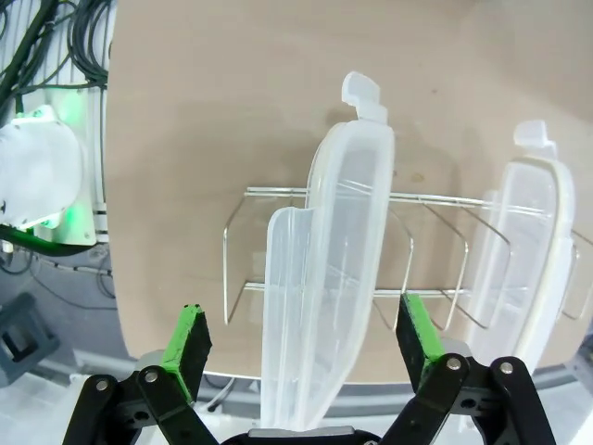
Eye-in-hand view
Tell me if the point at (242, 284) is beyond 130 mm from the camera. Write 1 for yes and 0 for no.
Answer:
1
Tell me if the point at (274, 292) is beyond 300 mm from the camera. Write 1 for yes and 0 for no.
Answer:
0
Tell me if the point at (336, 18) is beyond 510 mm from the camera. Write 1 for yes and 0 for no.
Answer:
0
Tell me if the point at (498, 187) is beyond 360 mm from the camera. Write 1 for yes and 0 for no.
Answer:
0
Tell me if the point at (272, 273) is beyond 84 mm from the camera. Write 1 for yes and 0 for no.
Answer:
1
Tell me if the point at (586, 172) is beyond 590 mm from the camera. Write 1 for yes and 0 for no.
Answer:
0
